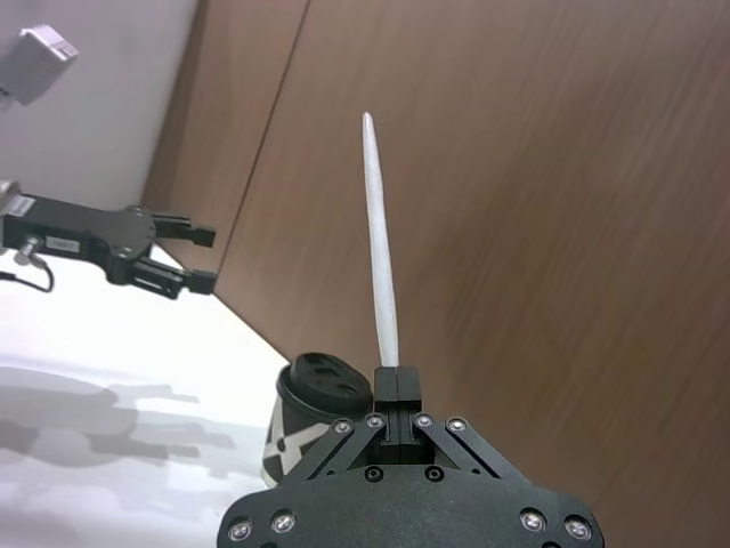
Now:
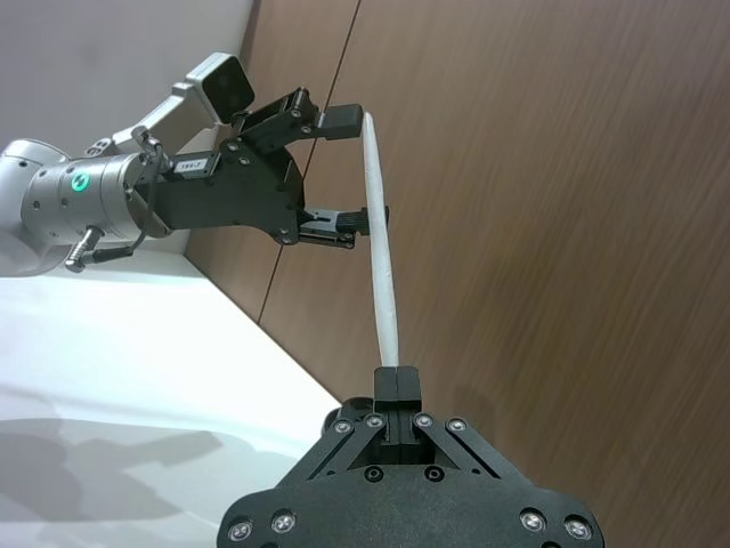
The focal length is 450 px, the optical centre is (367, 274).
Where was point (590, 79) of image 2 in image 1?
[538, 52]
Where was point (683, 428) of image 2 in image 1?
[605, 373]
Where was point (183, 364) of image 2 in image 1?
[136, 324]
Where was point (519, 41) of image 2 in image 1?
[475, 12]
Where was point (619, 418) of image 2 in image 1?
[552, 367]
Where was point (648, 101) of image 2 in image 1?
[588, 75]
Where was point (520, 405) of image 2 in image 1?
[465, 359]
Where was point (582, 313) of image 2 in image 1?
[523, 272]
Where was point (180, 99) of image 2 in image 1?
moved
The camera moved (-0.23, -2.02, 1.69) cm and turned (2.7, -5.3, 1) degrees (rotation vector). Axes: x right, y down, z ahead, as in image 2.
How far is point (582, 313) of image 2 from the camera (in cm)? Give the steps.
Same point in image 1: (523, 272)
Lens distortion: small
Corrected for the turn = (523, 272) rotated by (-2.7, 5.3, -1) degrees = (572, 290)
Disparity in y = 290 - 313 = -23 px
Pixels from centre = 290 - 274 = 16 px
Depth = (focal length * move down - pixels from centre * move ahead) / disparity = (450 * (-2.02) - 16 * 1.69) / (-23) = (-909 - 27.04) / (-23) = -936.04 / (-23) = 40.7 cm
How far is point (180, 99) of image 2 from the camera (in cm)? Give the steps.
Same point in image 1: it moved, so can't triangulate
Depth ~ 33.1 cm
